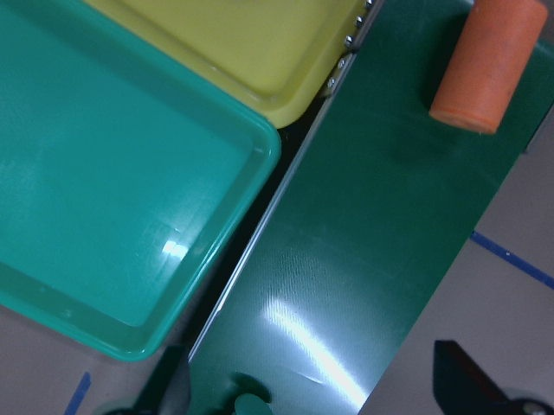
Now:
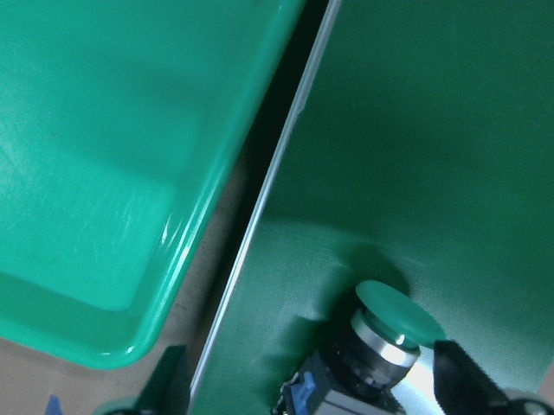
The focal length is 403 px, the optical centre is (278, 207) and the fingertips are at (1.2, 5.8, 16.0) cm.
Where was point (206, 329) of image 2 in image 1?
[188, 343]
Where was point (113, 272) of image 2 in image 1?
[136, 304]
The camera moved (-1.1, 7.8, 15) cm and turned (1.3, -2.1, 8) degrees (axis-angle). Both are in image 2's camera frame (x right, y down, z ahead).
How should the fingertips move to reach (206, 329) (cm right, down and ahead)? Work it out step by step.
Same point in image 1: (188, 343)
Lens distortion: small
With the camera's turn undone = (188, 343) rotated by (-1.3, 2.1, -8) degrees = (223, 363)
Disparity in y = 363 - 329 = 34 px
Pixels from centre = 363 - 207 = 156 px
Depth = (focal length * move down - pixels from centre * move ahead) / disparity = (403 * 7.8 - 156 * 15) / 34 = (3143.4 - 2340) / 34 = 803.4 / 34 = 23.6 cm
Right of the camera = (x - centre x) * depth / focal length = (206 - 278) * 23.6 / 403 = -4.2 cm
Down from the camera = (y - centre y) * depth / focal length = (329 - 207) * 23.6 / 403 = 7.1 cm
From the fingertips = (right, down, depth) - fingertips = (-4.2, 7.1, 23.6) - (1.2, 5.8, 16.0) = (-5.4, 1.3, 7.6) cm
Would closing now pinch that exact spot? no
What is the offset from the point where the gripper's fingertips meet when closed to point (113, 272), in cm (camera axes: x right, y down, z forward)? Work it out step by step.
Same point in image 1: (136, 304)
Lens distortion: small
With the camera's turn undone = (136, 304) rotated by (-1.3, 2.1, -8) degrees = (167, 330)
Disparity in y = 330 - 272 = 58 px
Pixels from centre = 330 - 207 = 123 px
Depth = (focal length * move down - pixels from centre * move ahead) / disparity = (403 * 7.8 - 123 * 15) / 58 = (3143.4 - 1845) / 58 = 1298.4 / 58 = 22.4 cm
Right of the camera = (x - centre x) * depth / focal length = (113 - 278) * 22.4 / 403 = -9.2 cm
Down from the camera = (y - centre y) * depth / focal length = (272 - 207) * 22.4 / 403 = 3.6 cm
From the fingertips = (right, down, depth) - fingertips = (-9.2, 3.6, 22.4) - (1.2, 5.8, 16.0) = (-10.4, -2.2, 6.4) cm
Would closing now pinch that exact spot? no
